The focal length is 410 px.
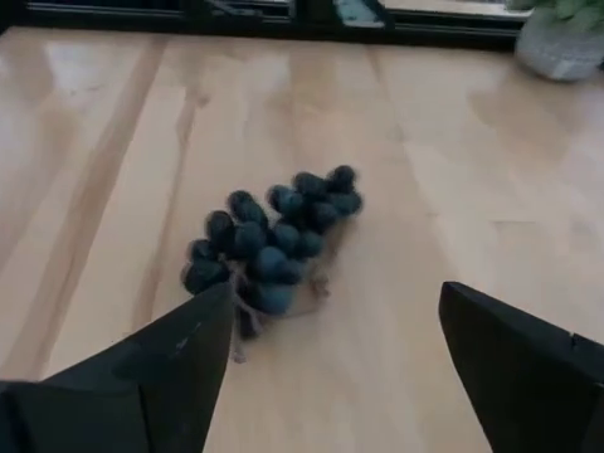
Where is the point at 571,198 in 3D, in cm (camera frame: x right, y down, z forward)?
(21.7, -2.3, 32.8)

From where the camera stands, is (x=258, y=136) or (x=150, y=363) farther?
(x=258, y=136)

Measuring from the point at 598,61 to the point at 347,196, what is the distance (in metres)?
0.387

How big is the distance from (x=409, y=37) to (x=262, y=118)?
253 millimetres

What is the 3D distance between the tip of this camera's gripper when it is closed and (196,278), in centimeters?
12.0

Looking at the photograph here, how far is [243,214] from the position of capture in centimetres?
22.8

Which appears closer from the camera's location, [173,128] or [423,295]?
[423,295]

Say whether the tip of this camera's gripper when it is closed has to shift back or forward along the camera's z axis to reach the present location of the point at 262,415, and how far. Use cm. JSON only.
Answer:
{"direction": "forward", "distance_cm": 8.6}

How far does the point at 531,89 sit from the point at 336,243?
13.19 inches

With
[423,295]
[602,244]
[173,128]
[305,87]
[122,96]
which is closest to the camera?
[423,295]

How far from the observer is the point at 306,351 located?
0.220 meters

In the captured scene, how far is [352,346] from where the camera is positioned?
0.224 m

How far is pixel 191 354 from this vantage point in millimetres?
75

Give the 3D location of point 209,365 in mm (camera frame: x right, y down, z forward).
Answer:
(-19, 29, 85)

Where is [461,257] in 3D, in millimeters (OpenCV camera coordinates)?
(107, 21, 275)

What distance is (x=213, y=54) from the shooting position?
1.473ft

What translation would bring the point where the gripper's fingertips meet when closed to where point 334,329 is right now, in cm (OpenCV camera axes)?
(0.9, 3.9, 12.1)

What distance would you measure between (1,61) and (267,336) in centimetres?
40.8

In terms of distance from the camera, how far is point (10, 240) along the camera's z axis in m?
0.253

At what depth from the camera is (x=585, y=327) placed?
244mm

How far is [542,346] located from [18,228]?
0.297m

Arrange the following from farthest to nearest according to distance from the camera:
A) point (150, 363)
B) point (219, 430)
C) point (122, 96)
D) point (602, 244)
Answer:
point (122, 96)
point (602, 244)
point (219, 430)
point (150, 363)

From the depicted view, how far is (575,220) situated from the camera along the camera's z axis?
0.310 m

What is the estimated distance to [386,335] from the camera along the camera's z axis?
0.230 m

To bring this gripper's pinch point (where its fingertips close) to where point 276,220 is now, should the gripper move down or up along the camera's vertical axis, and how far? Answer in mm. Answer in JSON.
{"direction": "up", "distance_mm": 22}

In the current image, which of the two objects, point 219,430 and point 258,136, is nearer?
point 219,430

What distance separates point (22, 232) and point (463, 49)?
0.514 m
